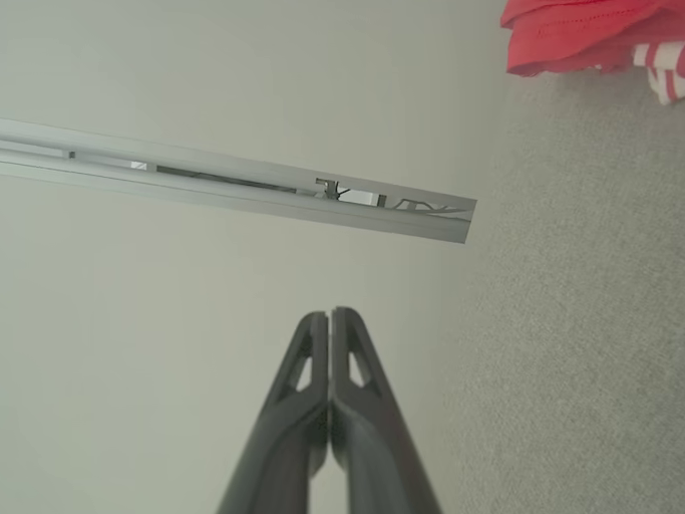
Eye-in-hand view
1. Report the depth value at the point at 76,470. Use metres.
About 0.84 metres.
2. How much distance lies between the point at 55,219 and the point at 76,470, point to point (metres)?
Approximately 0.45 metres.
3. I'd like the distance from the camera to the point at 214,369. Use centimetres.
Looks like 81 centimetres.
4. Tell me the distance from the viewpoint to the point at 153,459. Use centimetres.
84 centimetres, roughly.
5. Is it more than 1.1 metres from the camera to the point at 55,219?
No.
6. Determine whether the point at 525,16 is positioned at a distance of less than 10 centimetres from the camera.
No.
